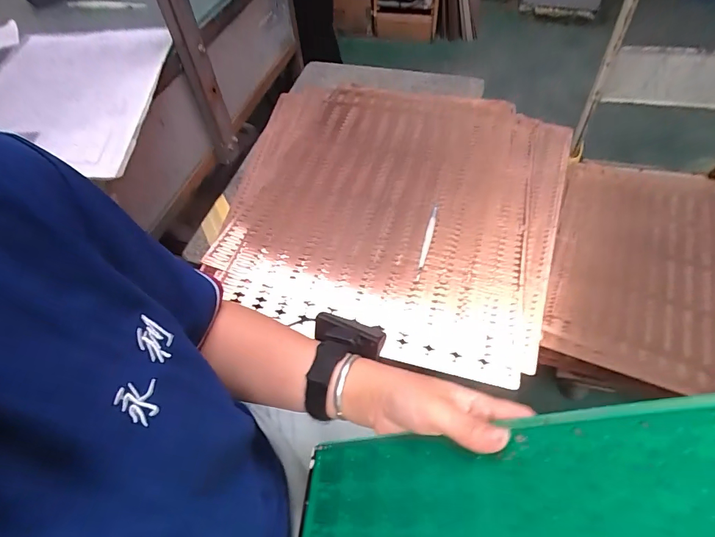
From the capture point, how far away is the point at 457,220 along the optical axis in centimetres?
61.3

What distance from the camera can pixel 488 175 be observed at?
657mm

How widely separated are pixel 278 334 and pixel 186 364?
4.85 inches

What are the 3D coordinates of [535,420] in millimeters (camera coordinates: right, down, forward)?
(115, 99, 264)

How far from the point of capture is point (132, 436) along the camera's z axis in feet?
0.69

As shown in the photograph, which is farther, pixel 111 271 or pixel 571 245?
pixel 571 245

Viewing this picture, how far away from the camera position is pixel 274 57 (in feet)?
2.54

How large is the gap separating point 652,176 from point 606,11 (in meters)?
1.35

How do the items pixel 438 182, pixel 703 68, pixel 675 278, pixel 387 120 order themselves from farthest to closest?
pixel 703 68 → pixel 675 278 → pixel 387 120 → pixel 438 182

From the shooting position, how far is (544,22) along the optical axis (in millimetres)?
1966

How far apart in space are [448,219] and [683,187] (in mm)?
783

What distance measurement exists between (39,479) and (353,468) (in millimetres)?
218

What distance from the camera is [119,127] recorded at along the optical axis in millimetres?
455

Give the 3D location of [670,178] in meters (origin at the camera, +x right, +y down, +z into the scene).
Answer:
(0.786, -0.226, 1.024)

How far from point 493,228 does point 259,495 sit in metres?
0.45

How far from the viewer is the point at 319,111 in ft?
2.54

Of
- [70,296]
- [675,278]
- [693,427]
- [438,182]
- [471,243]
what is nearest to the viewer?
[70,296]

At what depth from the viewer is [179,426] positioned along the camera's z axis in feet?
0.78

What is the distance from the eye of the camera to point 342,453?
0.35 meters

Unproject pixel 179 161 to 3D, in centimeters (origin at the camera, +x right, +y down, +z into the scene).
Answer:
(-26.5, -16.0, 60.8)

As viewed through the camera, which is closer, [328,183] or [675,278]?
[328,183]

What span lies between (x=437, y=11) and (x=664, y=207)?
52.52 inches

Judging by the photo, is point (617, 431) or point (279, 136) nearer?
point (617, 431)
